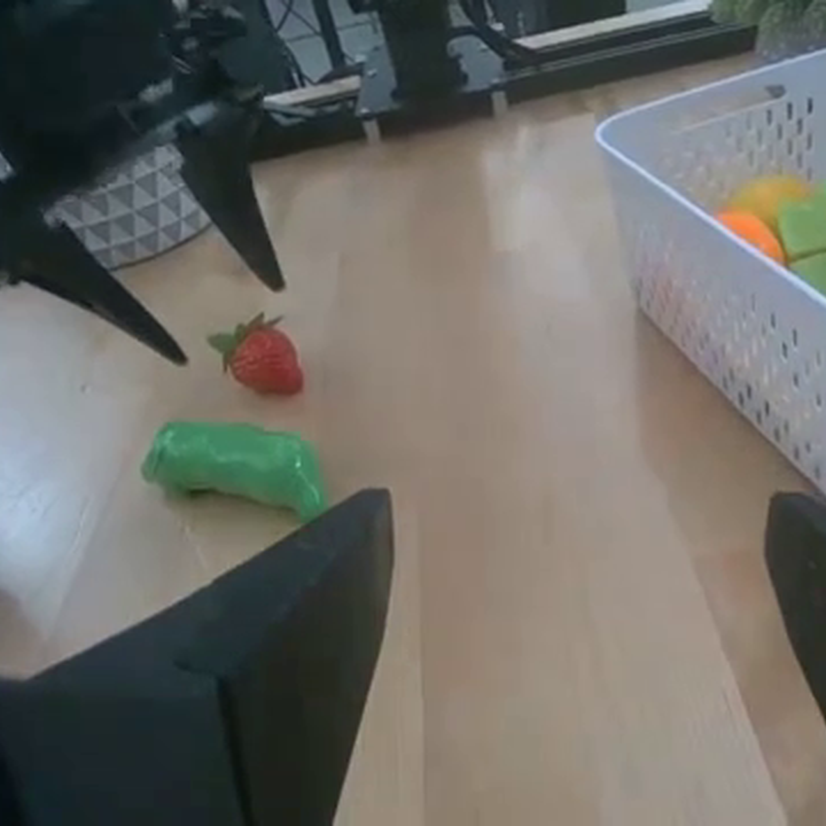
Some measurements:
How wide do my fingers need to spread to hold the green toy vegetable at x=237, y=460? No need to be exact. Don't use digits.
Three centimetres
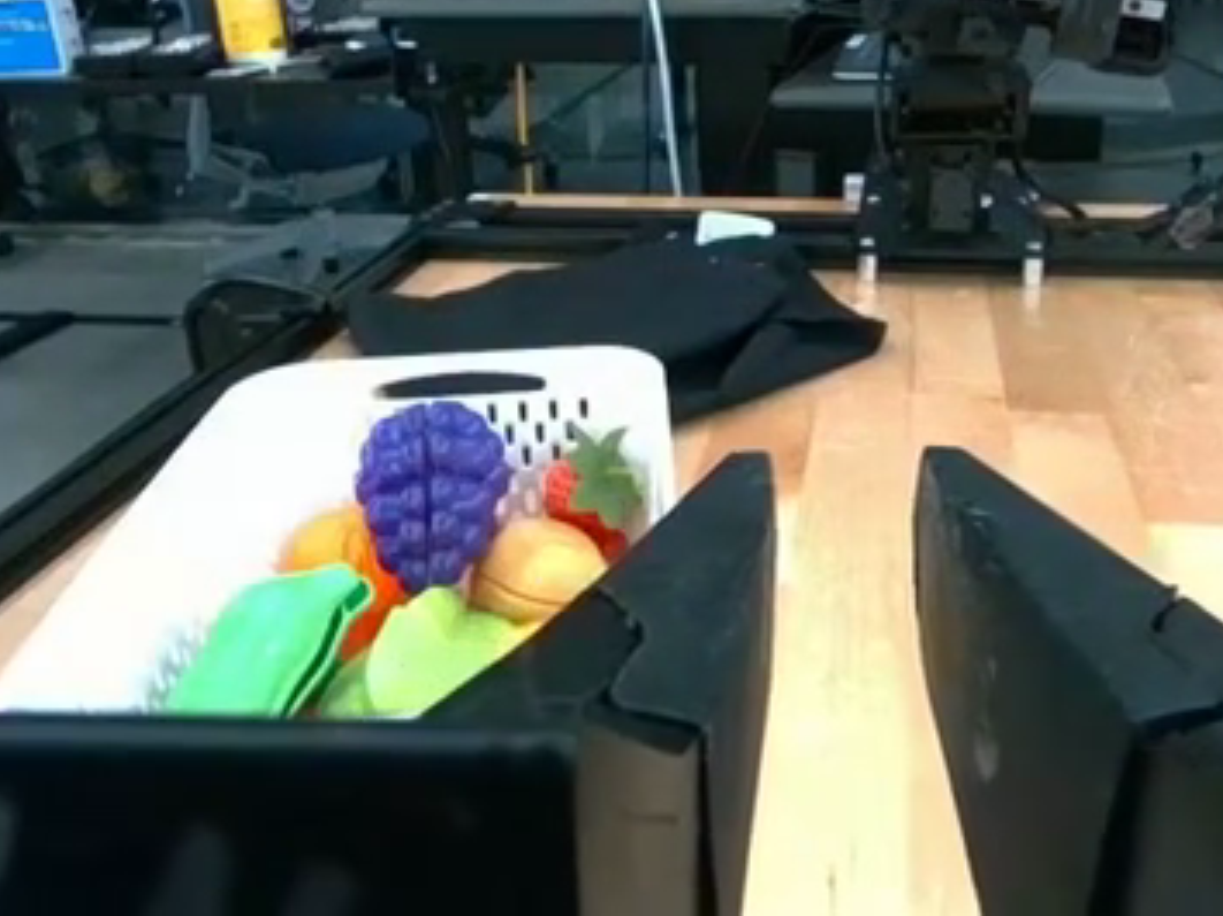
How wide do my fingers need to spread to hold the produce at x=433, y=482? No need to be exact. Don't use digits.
Five centimetres
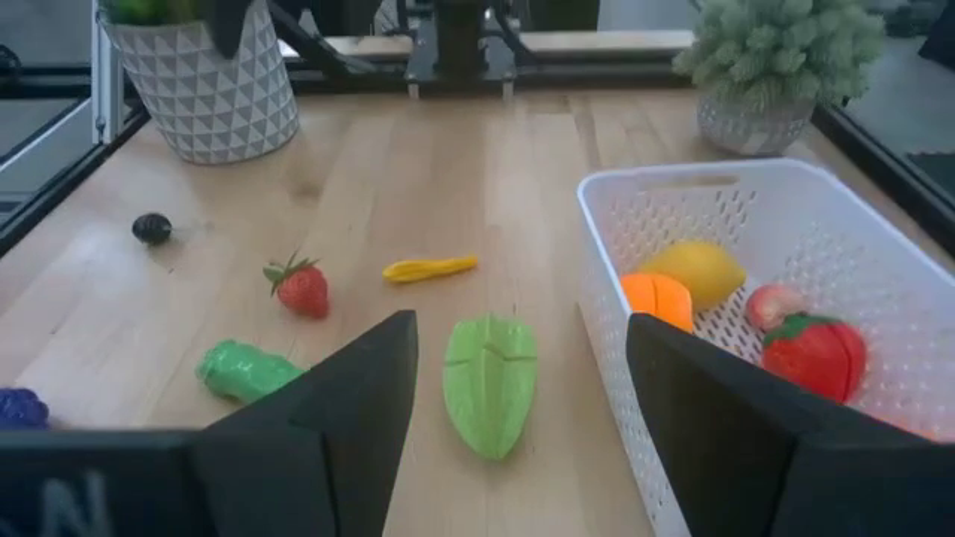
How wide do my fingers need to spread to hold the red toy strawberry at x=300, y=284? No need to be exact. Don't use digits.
Three centimetres
